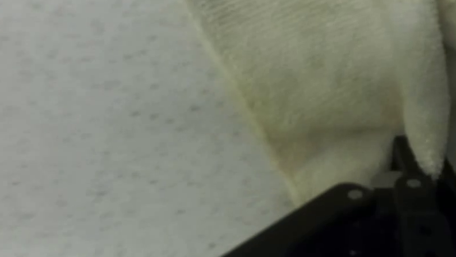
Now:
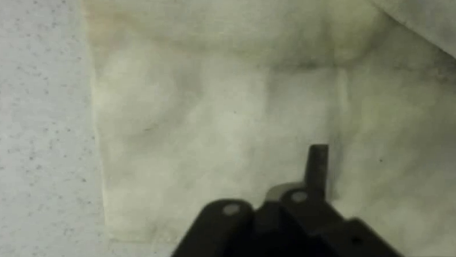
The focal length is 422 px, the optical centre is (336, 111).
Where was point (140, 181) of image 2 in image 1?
out of view
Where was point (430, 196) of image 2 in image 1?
out of view
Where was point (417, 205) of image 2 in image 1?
out of view
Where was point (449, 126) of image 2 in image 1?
out of view
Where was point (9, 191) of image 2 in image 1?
out of view
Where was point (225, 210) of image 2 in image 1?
on the gripper
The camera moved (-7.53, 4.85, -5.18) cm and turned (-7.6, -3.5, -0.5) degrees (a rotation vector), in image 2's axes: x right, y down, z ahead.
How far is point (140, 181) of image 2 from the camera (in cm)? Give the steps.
In image 1: out of view, so can't triangulate
Depth ≈ 25.0 cm
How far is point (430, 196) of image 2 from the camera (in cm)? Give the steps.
In image 1: out of view, so can't triangulate
Depth ≈ 27.1 cm
